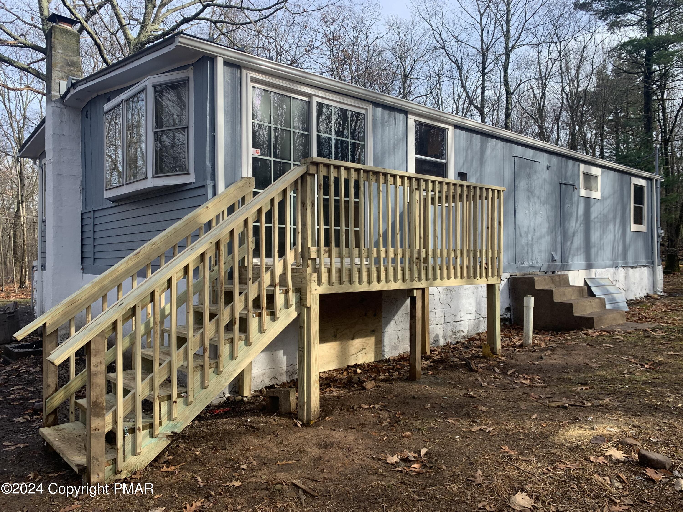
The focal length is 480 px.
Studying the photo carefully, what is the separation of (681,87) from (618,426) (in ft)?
70.4

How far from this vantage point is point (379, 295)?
688cm

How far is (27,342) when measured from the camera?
8.12 metres

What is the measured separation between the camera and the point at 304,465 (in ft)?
11.2

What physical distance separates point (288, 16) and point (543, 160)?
46.6 feet

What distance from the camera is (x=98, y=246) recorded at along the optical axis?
7.76 metres

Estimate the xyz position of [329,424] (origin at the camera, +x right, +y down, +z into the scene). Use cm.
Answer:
(-11, 150, 425)

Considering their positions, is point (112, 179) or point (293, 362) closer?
point (293, 362)

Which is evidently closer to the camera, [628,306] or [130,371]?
[130,371]

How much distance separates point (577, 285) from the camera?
9969mm

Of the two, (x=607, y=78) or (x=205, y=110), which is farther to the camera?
(x=607, y=78)

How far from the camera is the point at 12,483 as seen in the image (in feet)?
10.6

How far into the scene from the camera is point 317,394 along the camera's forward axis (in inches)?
173

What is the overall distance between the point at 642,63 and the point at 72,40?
2094 cm

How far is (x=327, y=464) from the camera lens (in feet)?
11.3

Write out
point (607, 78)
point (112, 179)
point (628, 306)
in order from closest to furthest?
point (112, 179) → point (628, 306) → point (607, 78)

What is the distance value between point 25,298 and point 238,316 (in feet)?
61.0

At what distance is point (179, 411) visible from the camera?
347 cm

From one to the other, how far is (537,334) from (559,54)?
20.5 m

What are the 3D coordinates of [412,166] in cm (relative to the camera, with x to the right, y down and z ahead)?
(111, -139, 747)

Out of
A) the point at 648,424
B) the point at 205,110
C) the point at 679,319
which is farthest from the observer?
the point at 679,319

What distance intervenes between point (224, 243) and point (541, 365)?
4555 mm

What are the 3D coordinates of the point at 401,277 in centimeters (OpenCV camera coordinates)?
(67, 24, 537)
